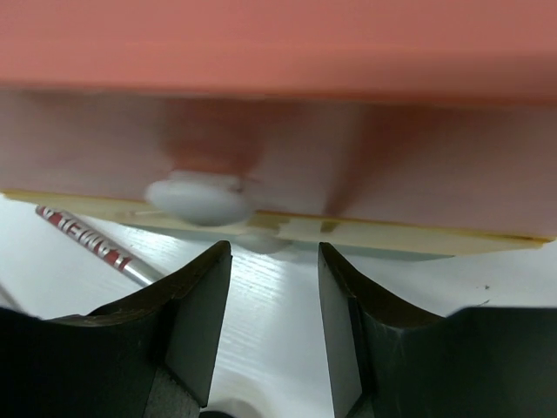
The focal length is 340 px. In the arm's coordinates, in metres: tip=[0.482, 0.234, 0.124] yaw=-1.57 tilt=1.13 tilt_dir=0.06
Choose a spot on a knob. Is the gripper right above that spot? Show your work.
Knob: pixel (196, 198)
Going straight down, the gripper lands at: (272, 250)
Gap right in the picture ≈ -0.001 m
Gap up in the picture ≈ -0.001 m
Picture right, in the arm's axes = (cos(yaw), sin(yaw)) = (cos(-1.57), sin(-1.57)) = (0.001, -1.000)
Picture up, in the arm's axes = (-sin(yaw), cos(yaw)) = (1.000, 0.001)
Move = gap right · picture right + gap up · picture up = -0.001 · (0.001, -1.000) + (-0.001) · (1.000, 0.001) = (-0.001, 0.001) m
Goal = tip + move = (0.482, 0.234) + (-0.001, 0.001) = (0.481, 0.235) m
Distance to move = √((-0.001)² + 0.001²) = 0.001 m
Lined up (within 0.02 m)? 0.001 < 0.02, so yes
